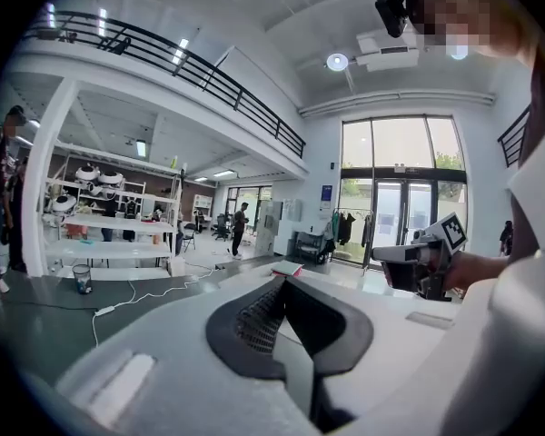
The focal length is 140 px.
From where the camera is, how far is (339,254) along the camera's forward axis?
359.6cm

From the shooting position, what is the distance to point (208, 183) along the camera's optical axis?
578.8 centimetres

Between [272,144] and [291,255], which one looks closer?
[272,144]

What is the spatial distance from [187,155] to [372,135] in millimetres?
5590

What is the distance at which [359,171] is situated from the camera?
3257 mm

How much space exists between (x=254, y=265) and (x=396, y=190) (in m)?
3.96

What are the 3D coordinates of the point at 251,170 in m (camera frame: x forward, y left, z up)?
(4.636, 0.766, 1.679)

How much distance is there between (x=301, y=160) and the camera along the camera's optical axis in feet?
11.96

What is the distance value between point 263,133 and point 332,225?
107.39 inches

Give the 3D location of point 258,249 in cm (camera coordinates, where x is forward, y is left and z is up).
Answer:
(465.5, 48.6, -107.8)

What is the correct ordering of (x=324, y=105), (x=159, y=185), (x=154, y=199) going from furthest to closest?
(x=159, y=185)
(x=324, y=105)
(x=154, y=199)

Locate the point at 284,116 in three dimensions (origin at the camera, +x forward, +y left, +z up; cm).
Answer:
(341.0, -32.8, 297.5)

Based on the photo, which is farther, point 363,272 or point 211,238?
point 211,238

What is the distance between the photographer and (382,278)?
2.44m

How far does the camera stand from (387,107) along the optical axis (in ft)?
7.84

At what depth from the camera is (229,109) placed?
1.87 m

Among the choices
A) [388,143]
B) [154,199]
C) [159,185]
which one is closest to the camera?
[154,199]

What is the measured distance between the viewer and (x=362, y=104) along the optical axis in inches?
107.94

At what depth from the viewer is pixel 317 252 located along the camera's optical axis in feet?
10.78

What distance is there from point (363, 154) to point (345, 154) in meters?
0.54

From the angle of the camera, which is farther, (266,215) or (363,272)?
(266,215)

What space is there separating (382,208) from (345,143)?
226.0cm

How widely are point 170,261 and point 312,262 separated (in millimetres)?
3084
